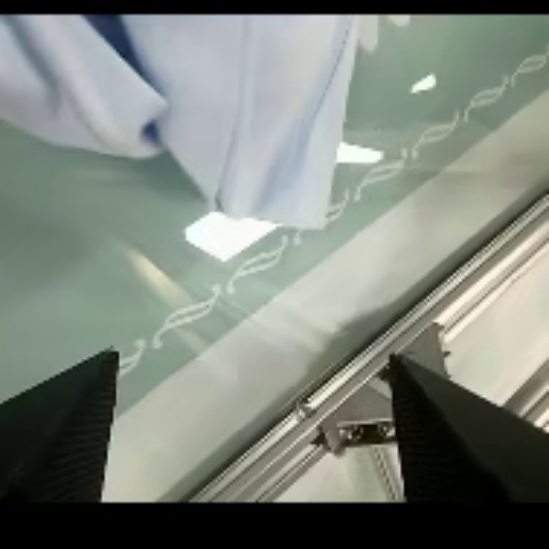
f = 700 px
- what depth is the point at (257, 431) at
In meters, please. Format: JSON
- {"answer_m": 0.308}
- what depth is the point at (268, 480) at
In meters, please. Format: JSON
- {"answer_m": 0.309}
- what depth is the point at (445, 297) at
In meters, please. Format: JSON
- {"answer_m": 0.346}
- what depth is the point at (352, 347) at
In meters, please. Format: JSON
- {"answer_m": 0.328}
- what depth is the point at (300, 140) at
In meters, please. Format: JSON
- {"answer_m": 0.260}
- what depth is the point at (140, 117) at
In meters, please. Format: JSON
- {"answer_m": 0.183}
